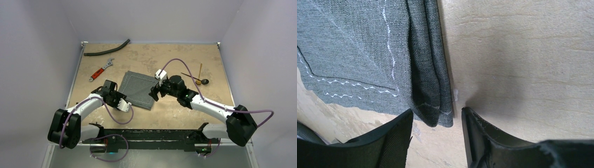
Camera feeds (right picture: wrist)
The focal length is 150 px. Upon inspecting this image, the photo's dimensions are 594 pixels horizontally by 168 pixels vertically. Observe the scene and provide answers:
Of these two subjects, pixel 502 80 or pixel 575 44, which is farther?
pixel 502 80

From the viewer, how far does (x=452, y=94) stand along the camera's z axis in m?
0.15

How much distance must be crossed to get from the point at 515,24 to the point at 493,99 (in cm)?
6.3

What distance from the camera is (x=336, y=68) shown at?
0.626 feet

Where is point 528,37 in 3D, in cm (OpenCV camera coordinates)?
(5.3, -3.1, 9.7)

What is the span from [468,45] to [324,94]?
24.2 cm

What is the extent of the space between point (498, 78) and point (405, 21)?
8.2 centimetres

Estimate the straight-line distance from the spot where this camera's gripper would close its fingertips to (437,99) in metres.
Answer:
0.01

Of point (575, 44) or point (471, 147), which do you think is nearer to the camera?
point (575, 44)

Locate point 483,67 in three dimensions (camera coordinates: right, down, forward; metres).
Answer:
(0.028, -0.014, 0.120)

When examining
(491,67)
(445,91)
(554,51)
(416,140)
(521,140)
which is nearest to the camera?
(521,140)

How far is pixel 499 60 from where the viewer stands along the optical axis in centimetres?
11.2

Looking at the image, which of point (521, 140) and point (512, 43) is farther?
point (512, 43)

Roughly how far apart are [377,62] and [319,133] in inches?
15.58

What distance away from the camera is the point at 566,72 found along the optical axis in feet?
0.33

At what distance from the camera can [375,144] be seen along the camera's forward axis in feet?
0.23

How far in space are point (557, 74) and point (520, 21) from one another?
4.6 centimetres

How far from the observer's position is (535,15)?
0.294ft

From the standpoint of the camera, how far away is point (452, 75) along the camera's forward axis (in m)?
0.14

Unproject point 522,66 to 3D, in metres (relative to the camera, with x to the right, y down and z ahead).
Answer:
(0.054, -0.014, 0.108)

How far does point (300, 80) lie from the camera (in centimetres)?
25.8

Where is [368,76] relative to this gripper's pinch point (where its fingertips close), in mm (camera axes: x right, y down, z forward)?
(-85, -35, 26)

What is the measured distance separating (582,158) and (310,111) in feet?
1.44

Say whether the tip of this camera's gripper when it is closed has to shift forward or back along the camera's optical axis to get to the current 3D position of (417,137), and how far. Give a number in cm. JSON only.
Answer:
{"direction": "forward", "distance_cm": 6.8}

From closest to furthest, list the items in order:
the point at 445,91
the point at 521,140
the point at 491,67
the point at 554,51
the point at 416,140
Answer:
the point at 521,140, the point at 554,51, the point at 491,67, the point at 445,91, the point at 416,140

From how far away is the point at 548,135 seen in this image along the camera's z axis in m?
0.13

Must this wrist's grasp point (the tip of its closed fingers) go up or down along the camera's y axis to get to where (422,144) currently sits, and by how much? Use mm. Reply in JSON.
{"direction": "down", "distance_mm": 61}
